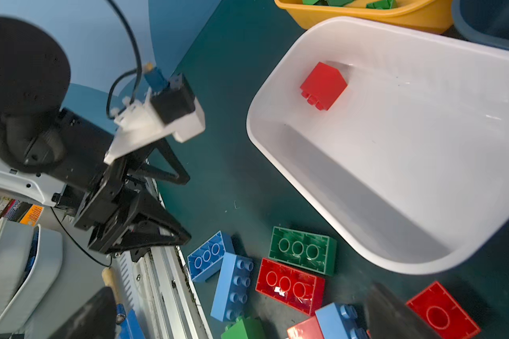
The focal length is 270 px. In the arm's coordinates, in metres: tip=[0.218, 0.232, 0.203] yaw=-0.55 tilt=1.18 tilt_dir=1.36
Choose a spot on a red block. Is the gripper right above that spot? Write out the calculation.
Red block: pixel (438, 308)
Spot straight below the gripper: (378, 319)
Offset right in the image: about 0.045 m
Offset up in the image: about 0.004 m
Image right, in the arm's axes = (cos(yaw), sin(yaw)) = (cos(-0.55), sin(-0.55)) = (0.853, -0.523)
Image up, in the arm's axes = (-sin(yaw), cos(yaw)) = (0.523, 0.853)
Move = offset right * image right + offset up * image up = 0.045 * (0.853, -0.523) + 0.004 * (0.523, 0.853) = (0.040, -0.020) m
Target = tip + move = (0.218, 0.232) + (0.040, -0.020) = (0.258, 0.212) m
Distance to move = sqrt(0.040^2 + (-0.020)^2) = 0.045 m
Lined up (within 0.02 m)? 0.045 >= 0.02, so no
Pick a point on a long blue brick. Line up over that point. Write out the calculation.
Long blue brick: pixel (231, 293)
Spot straight below the gripper: (378, 319)
Offset right in the image: about -0.136 m
Offset up in the image: about 0.027 m
Image right, in the arm's axes = (cos(yaw), sin(yaw)) = (cos(-0.55), sin(-0.55)) = (0.853, -0.523)
Image up, in the arm's axes = (-sin(yaw), cos(yaw)) = (0.523, 0.853)
Move = offset right * image right + offset up * image up = -0.136 * (0.853, -0.523) + 0.027 * (0.523, 0.853) = (-0.102, 0.094) m
Target = tip + move = (0.218, 0.232) + (-0.102, 0.094) = (0.116, 0.326) m
Distance to move = sqrt((-0.102)^2 + 0.094^2) = 0.139 m
Lined up before moving (within 0.02 m)? 0.139 >= 0.02, so no
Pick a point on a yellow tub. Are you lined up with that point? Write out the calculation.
Yellow tub: pixel (422, 12)
Spot straight below the gripper: (378, 319)
Offset right in the image: about 0.117 m
Offset up in the image: about 0.224 m
Image right, in the arm's axes = (cos(yaw), sin(yaw)) = (cos(-0.55), sin(-0.55)) = (0.853, -0.523)
Image up, in the arm's axes = (-sin(yaw), cos(yaw)) = (0.523, 0.853)
Move = offset right * image right + offset up * image up = 0.117 * (0.853, -0.523) + 0.224 * (0.523, 0.853) = (0.217, 0.130) m
Target = tip + move = (0.218, 0.232) + (0.217, 0.130) = (0.435, 0.362) m
Distance to move = sqrt(0.217^2 + 0.130^2) = 0.253 m
Lined up (within 0.02 m)? 0.253 >= 0.02, so no
